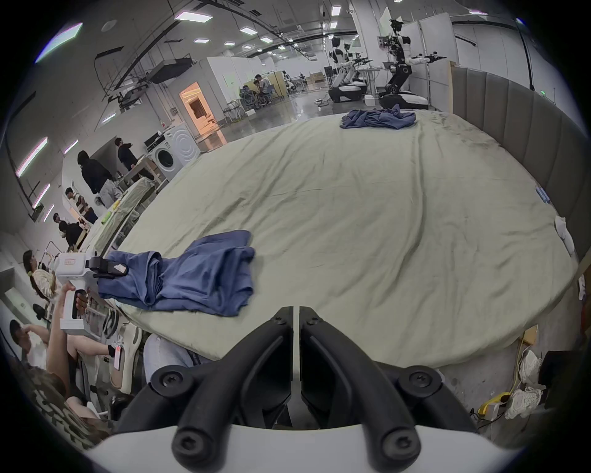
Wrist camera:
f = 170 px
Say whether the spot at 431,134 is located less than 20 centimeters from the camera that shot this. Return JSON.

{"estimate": false}

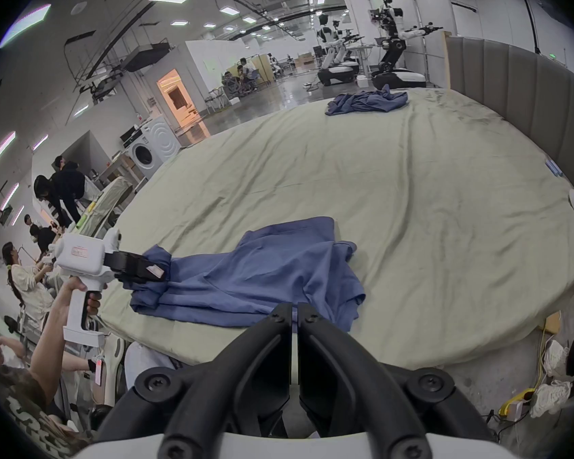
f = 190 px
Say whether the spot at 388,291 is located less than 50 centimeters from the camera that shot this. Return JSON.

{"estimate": true}

